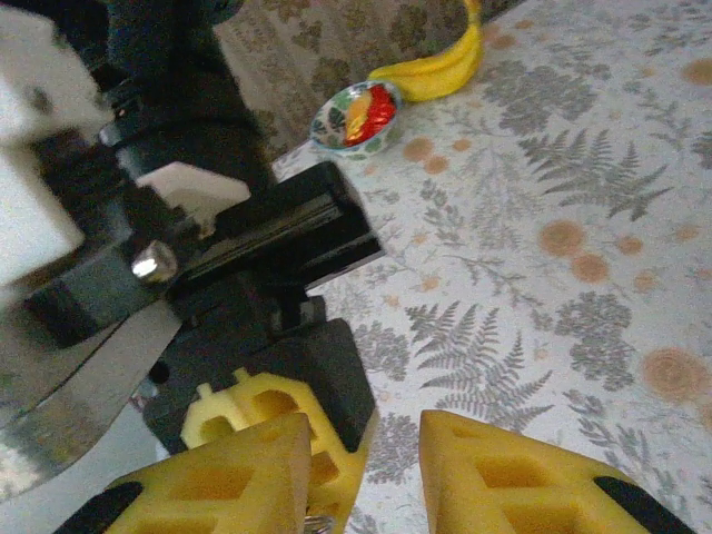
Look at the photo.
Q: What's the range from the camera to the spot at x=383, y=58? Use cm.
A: 68.6
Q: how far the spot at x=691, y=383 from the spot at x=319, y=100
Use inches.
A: 23.8
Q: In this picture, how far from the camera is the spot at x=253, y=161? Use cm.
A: 13.9
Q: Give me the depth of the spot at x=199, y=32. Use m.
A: 0.124
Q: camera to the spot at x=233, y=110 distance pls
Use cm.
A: 14.0
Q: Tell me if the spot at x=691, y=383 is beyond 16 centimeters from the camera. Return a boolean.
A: True
